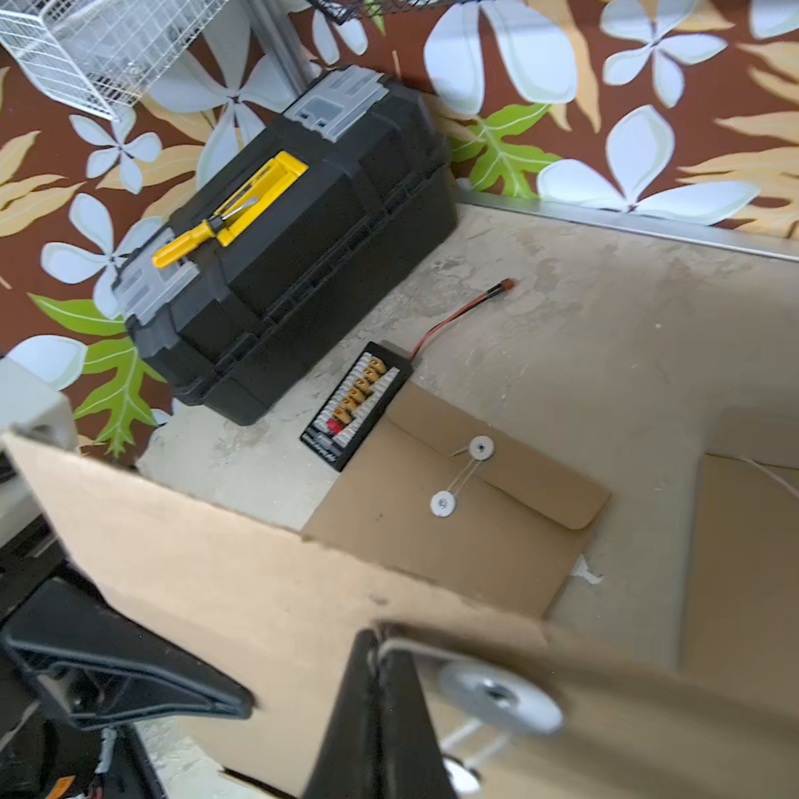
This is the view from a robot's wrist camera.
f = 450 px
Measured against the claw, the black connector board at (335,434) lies left.
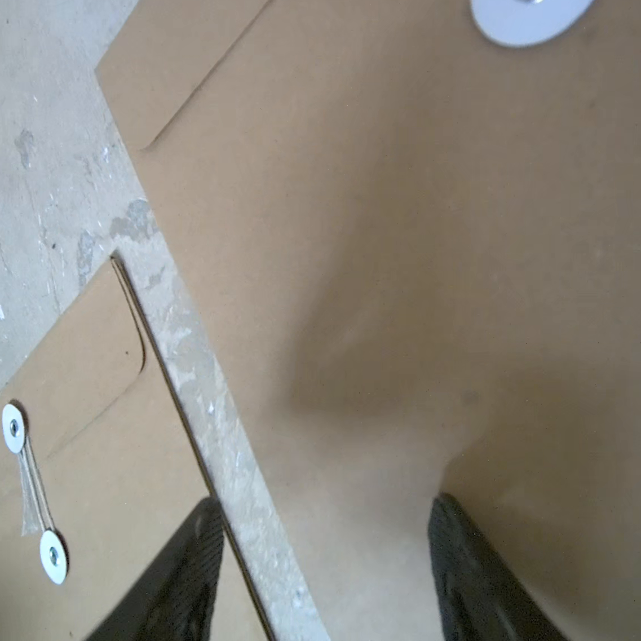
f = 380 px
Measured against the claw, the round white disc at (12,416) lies left.
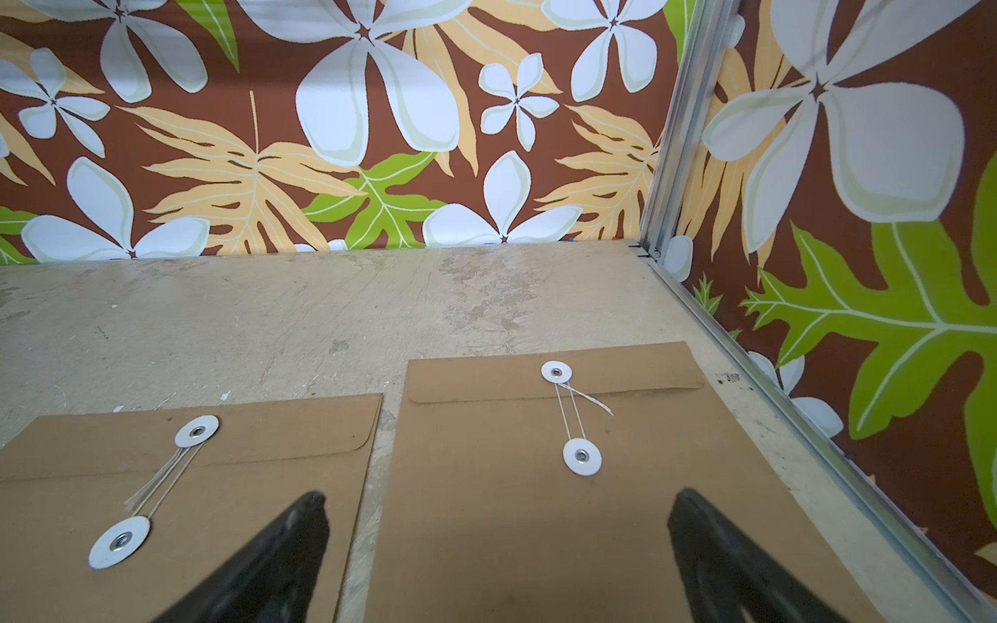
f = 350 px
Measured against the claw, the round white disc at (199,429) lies left.
